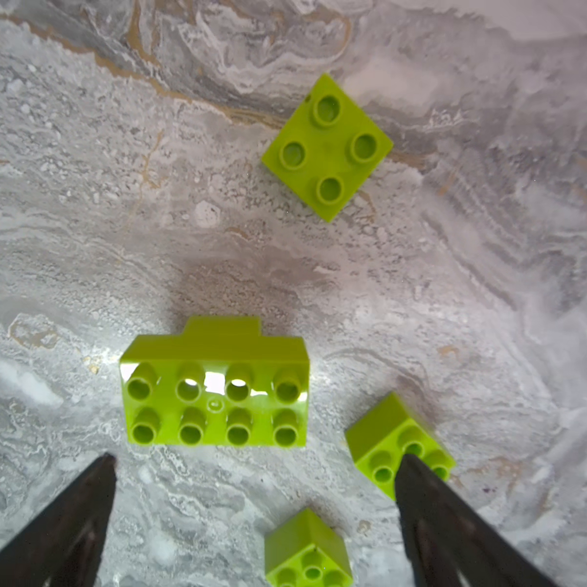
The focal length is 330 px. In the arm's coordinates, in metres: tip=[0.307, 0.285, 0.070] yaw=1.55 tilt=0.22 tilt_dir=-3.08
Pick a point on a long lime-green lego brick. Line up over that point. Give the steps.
Long lime-green lego brick: pixel (215, 384)
Where the gripper would land: (253, 432)
Gap right in the picture ≈ -0.012 m
Gap up in the picture ≈ 0.016 m
Picture right, in the arm's axes = (cos(yaw), sin(yaw)) = (cos(1.55), sin(1.55)) = (0.021, 1.000)
Picture up, in the arm's axes = (-sin(yaw), cos(yaw)) = (-1.000, 0.021)
Move = gap right * picture right + gap up * picture up = -0.012 * (0.021, 1.000) + 0.016 * (-1.000, 0.021) = (-0.016, -0.012) m
Target = tip + move = (0.307, 0.285) + (-0.016, -0.012) = (0.291, 0.273) m
Distance to move = sqrt((-0.016)^2 + (-0.012)^2) = 0.02000 m
Already lined up (within 0.02 m)? 0.02000 >= 0.02, so no
